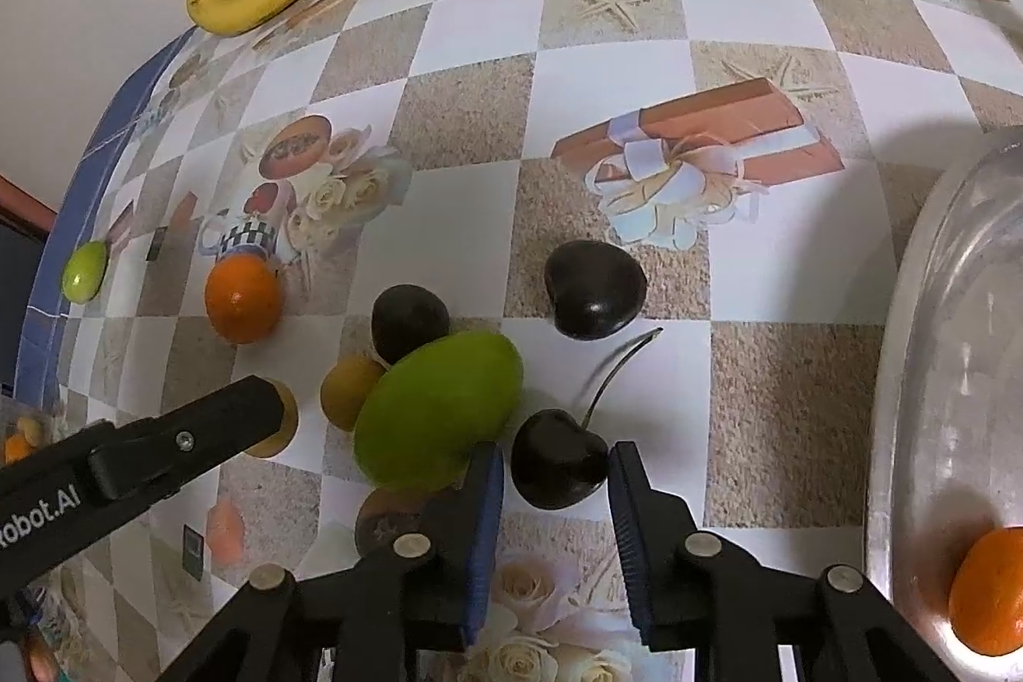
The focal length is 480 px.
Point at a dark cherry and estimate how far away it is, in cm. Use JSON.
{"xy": [559, 460], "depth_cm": 11.9}
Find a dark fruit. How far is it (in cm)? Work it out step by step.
Pixel: (593, 281)
Edge pixels: (584, 239), (609, 335)
Size in pixels = √((609 − 584)² + (335 − 239)²) = 99 px
True size ≈ 2.8 cm
Distance from the camera = focal length × true size ÷ size in pixels = 480 × 2.8 ÷ 99 = 13.6 cm
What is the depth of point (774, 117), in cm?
15.1
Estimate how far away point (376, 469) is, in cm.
12.3
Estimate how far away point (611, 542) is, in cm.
13.0
